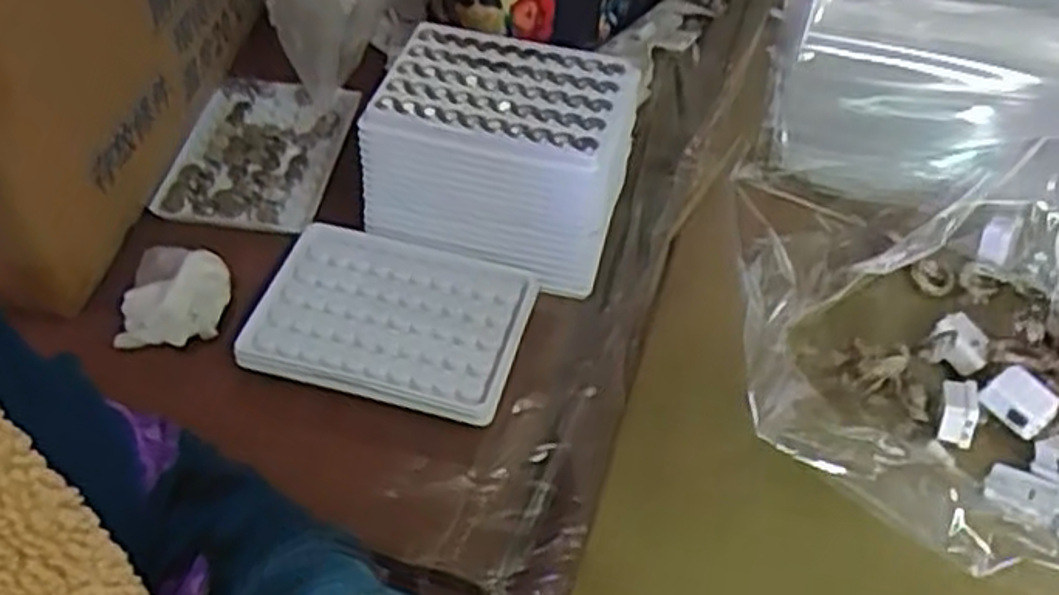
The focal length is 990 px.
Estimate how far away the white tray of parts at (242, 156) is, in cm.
59.4
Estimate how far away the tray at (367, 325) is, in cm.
50.1
